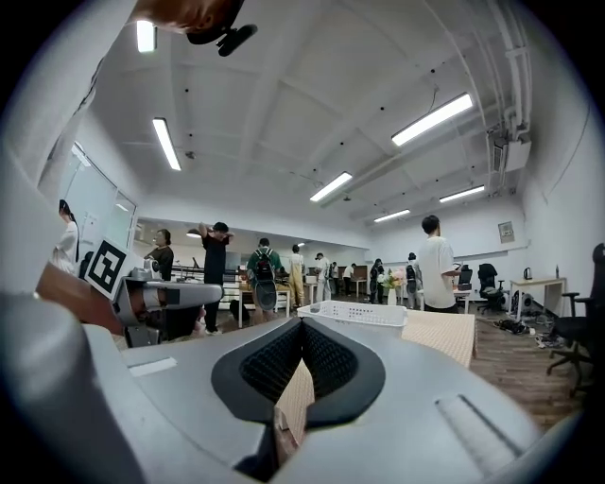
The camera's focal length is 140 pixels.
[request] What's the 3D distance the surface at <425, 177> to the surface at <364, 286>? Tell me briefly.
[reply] The Euclidean distance from the surface at <425, 177> to the surface at <364, 286> measures 466.1 cm.
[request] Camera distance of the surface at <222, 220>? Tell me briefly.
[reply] From where the picture was taken, the surface at <222, 220> is about 326.7 cm away.
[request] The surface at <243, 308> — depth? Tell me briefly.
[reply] Looking through the camera, the surface at <243, 308> is about 246.4 cm away.
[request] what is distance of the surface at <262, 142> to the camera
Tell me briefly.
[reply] Seen from the camera, the surface at <262, 142> lies at a depth of 248.0 cm.
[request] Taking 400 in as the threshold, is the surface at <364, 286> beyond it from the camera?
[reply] No
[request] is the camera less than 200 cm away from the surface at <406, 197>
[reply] No
